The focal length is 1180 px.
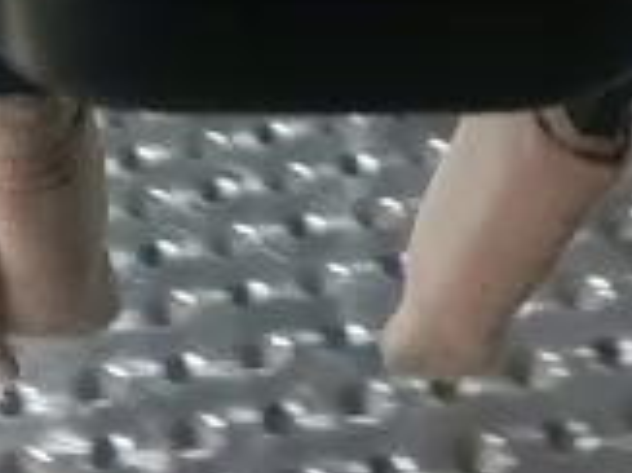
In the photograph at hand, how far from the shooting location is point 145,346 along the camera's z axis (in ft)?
0.67

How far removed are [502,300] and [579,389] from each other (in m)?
0.05

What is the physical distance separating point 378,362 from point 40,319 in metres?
0.07

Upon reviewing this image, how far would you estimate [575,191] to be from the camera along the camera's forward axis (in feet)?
0.44

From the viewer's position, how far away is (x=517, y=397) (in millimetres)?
196

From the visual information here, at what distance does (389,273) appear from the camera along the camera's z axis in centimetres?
21.9

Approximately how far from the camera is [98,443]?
0.19m

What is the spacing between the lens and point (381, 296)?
0.21 m

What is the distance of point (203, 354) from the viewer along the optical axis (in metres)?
0.20

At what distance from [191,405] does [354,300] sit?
3.6 centimetres

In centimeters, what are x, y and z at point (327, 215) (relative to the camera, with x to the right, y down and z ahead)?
(0.2, -0.4, 22.6)

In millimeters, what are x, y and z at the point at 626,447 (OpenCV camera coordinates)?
(48, 33, 189)

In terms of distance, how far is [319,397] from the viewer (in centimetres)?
19.6

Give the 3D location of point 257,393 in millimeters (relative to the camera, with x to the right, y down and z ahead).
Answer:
(-10, 26, 196)

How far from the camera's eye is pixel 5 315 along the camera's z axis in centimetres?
14.4
